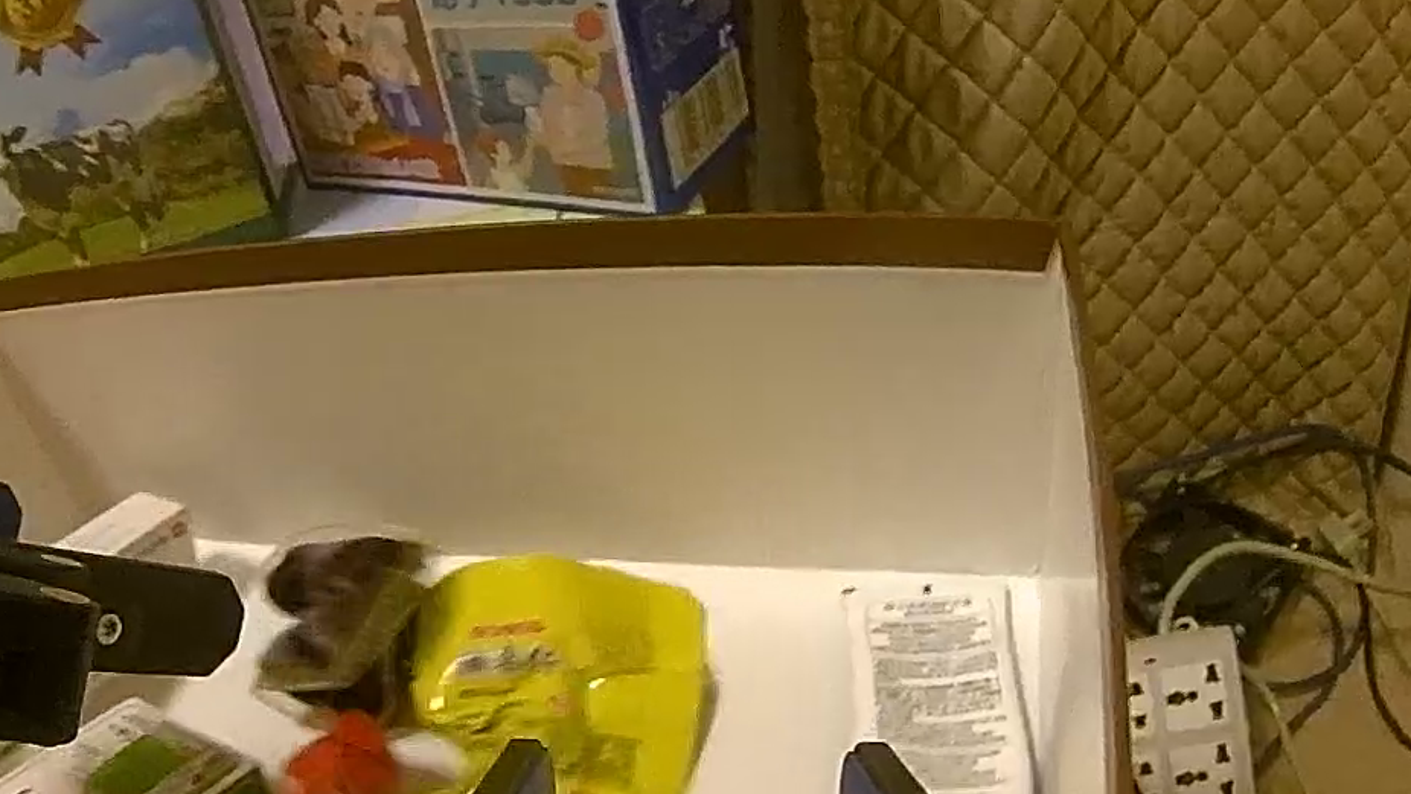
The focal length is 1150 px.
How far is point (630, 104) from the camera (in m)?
0.457
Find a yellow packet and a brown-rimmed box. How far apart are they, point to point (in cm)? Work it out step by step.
Yellow packet: at (585, 662), depth ≈ 30.0 cm
Brown-rimmed box: at (755, 413), depth ≈ 29.7 cm
Gap in the image plane ≈ 7.9 cm
Depth gap = 30.0 - 29.7 = 0.3 cm
Total distance = sqrt(gap in the image plane^2 + depth gap^2) = sqrt(7.9^2 + 0.3^2) = 7.9 cm
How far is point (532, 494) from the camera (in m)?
0.335
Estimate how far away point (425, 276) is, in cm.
28.5
